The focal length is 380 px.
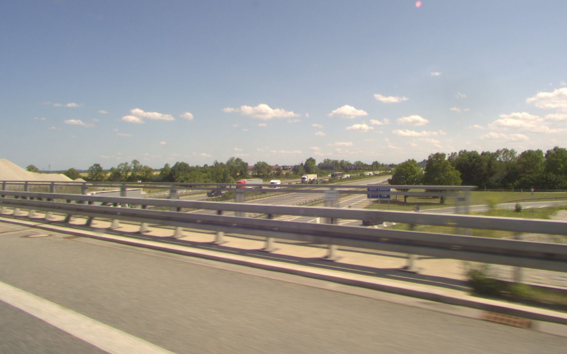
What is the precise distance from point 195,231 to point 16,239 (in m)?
4.21

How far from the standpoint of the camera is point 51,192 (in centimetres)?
1478

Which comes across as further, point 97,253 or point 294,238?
point 97,253

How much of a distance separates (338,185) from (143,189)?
253 inches

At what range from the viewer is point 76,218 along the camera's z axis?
12.2m

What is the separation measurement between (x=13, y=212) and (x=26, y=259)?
914 cm

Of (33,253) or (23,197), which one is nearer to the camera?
(33,253)

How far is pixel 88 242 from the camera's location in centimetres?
886

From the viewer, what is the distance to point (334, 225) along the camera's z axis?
19.3 ft

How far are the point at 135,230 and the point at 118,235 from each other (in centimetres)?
65

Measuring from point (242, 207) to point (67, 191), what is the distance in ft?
31.9

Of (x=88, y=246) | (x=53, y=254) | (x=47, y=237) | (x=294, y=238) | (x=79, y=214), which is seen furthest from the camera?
(x=79, y=214)

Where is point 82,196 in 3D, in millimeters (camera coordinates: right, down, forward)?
(-5871, 542, 11152)

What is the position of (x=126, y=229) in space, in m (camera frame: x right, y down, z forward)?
(-4.10, 1.31, 9.95)

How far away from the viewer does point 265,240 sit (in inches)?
314

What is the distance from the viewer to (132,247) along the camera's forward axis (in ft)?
26.8

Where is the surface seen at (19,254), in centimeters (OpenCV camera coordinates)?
(-512, 144, 740)

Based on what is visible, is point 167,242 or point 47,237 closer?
point 167,242

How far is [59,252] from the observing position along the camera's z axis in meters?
7.57

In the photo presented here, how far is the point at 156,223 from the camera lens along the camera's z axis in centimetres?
855

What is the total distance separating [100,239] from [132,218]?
84 cm

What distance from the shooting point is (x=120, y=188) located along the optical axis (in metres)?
11.9

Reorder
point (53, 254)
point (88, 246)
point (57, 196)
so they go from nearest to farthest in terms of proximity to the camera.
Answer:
point (53, 254) → point (88, 246) → point (57, 196)
